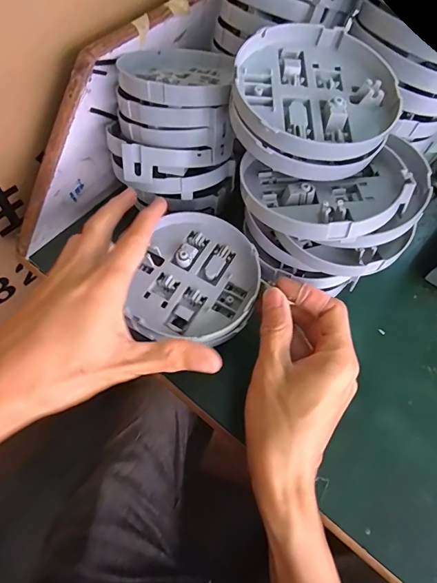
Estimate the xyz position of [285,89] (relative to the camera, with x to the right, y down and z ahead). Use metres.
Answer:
(0.043, -0.131, 0.250)

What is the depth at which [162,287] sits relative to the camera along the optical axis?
0.986 feet

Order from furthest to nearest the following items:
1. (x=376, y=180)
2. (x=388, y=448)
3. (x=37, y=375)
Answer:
(x=388, y=448), (x=376, y=180), (x=37, y=375)

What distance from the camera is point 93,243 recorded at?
25.6cm

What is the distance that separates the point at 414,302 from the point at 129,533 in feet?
1.30

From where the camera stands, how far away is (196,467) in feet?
2.33

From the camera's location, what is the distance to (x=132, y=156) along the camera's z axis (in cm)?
29.2

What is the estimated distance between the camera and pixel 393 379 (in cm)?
32.6

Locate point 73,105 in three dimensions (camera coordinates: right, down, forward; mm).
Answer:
(-114, -146, 302)

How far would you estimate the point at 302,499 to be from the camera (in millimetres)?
227

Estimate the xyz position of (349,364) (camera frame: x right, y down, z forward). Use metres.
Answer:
(0.084, 0.046, 0.246)

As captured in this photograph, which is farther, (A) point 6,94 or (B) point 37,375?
(A) point 6,94

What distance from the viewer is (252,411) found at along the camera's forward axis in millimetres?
245

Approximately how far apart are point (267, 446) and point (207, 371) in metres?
0.06

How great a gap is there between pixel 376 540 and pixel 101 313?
24.4cm

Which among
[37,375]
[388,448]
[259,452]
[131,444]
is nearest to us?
[37,375]

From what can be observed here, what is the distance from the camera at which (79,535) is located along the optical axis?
43.5 centimetres

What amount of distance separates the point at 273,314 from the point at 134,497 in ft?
1.10

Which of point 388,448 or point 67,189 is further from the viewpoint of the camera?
point 67,189

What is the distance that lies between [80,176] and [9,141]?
6.1 centimetres

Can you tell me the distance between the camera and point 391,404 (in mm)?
316

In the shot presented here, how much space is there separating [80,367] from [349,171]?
201 mm

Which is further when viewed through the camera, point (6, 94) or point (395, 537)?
point (6, 94)
